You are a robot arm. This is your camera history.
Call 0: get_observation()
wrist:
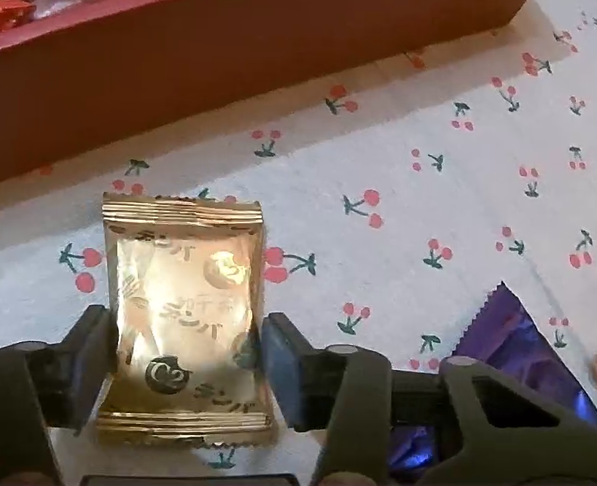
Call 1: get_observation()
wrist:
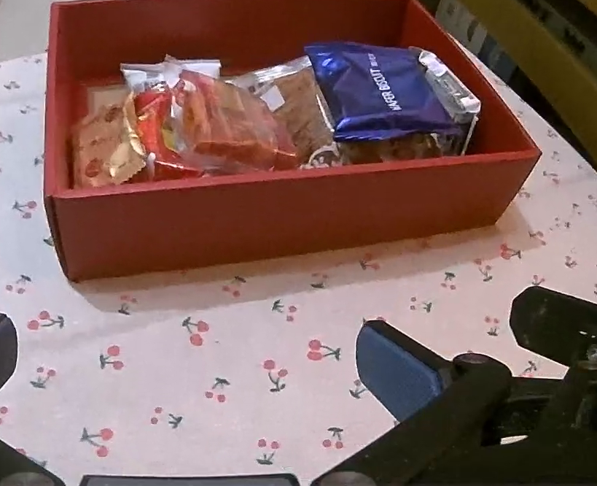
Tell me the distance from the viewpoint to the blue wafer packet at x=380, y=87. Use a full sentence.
Looking through the camera, the blue wafer packet at x=380, y=87 is about 32.3 centimeters away.
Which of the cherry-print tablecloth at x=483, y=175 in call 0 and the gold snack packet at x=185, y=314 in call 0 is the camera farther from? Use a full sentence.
Of the cherry-print tablecloth at x=483, y=175 in call 0 and the gold snack packet at x=185, y=314 in call 0, the one with the larger depth is the cherry-print tablecloth.
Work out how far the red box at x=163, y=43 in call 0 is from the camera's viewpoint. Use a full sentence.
Looking through the camera, the red box at x=163, y=43 in call 0 is about 13.8 centimeters away.
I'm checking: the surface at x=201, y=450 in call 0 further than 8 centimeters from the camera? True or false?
true
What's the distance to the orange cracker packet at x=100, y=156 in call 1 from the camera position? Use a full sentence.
From the lens, the orange cracker packet at x=100, y=156 in call 1 is about 27.6 centimeters away.
